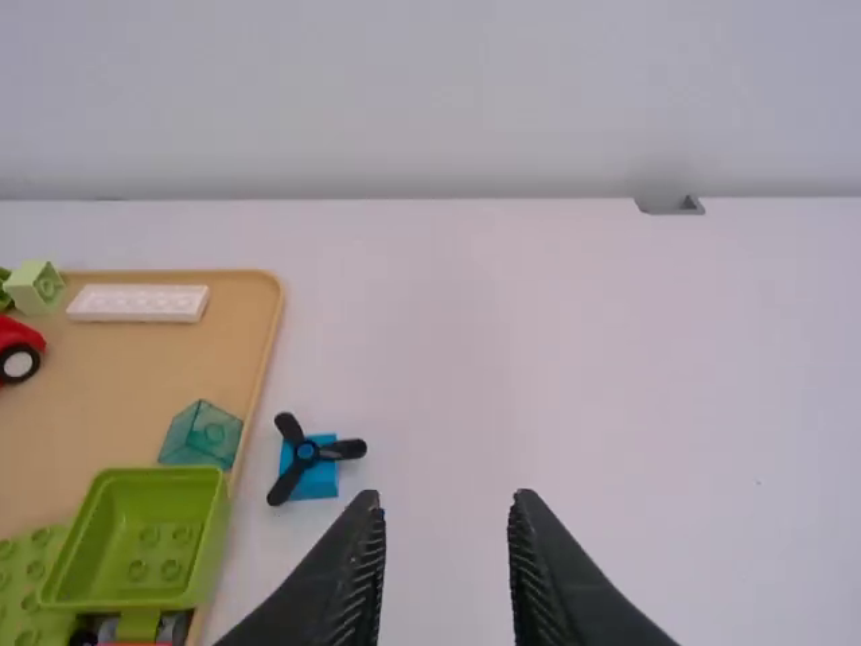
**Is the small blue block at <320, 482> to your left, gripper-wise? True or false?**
true

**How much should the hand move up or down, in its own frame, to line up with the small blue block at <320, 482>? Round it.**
You'd move 13 centimeters down.

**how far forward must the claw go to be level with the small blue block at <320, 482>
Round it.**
15 centimeters from the fingertips.

